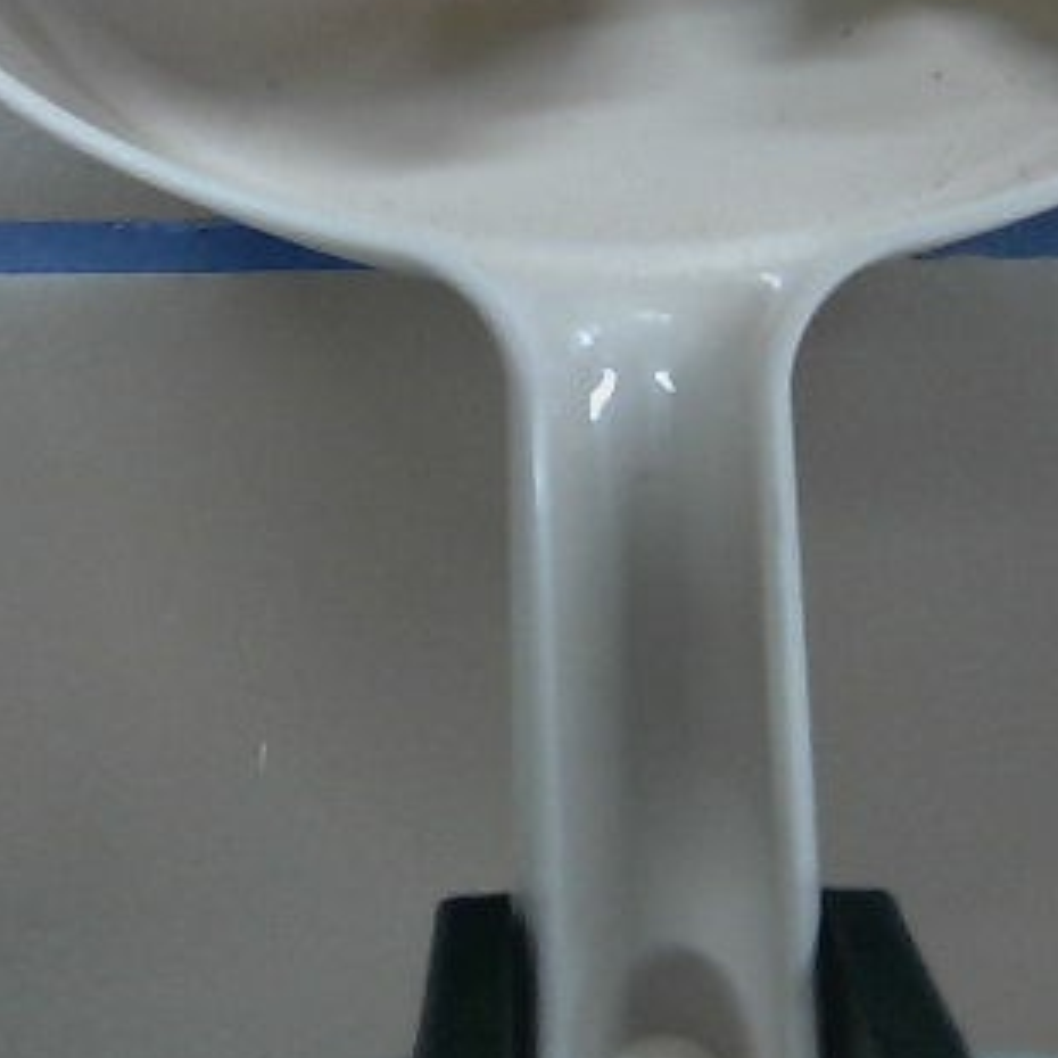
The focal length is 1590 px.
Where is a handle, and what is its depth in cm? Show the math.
Pixel: (663, 738)
Edges: (518, 764), (812, 757)
Span in the image = √((812 − 518)² + (764 − 757)²) = 294 px
True span ≈ 3.0 cm
Depth = focal length × true span / span in the image = 1590 × 3.0 / 294 = 16.2 cm
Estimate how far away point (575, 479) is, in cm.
16.9
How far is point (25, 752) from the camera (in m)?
0.295
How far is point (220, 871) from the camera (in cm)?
29.3
